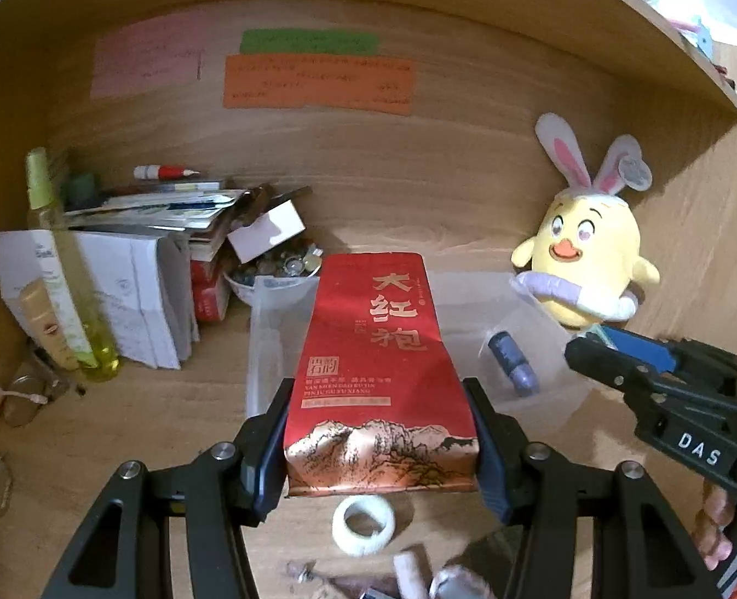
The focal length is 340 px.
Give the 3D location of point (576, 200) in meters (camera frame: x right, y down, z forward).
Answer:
(0.252, -0.122, 0.341)

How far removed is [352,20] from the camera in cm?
26.6

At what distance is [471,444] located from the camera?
0.275ft

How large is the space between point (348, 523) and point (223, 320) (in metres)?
0.248

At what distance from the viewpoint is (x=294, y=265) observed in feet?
1.108

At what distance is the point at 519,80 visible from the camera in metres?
0.323

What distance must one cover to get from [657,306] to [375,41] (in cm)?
47.3

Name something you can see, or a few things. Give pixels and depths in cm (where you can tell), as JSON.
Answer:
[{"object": "bench", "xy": [174, 418], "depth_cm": 23.6}, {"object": "red tea pouch", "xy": [379, 369], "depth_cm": 11.1}, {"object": "white tape ring", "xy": [363, 525]}, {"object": "spray bottle", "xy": [62, 270]}]

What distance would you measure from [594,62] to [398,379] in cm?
46.2

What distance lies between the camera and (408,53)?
296 millimetres

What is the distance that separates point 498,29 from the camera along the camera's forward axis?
0.921 feet

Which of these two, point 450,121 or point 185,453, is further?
point 450,121

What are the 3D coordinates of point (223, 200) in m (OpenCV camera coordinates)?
(-0.126, -0.086, 0.264)

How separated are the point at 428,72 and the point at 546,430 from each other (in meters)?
0.385

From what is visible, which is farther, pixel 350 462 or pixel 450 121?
pixel 450 121

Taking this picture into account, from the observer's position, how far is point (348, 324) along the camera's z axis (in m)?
0.139

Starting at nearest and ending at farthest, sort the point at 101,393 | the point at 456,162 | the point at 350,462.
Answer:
1. the point at 350,462
2. the point at 101,393
3. the point at 456,162

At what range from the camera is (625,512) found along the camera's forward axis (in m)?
0.046
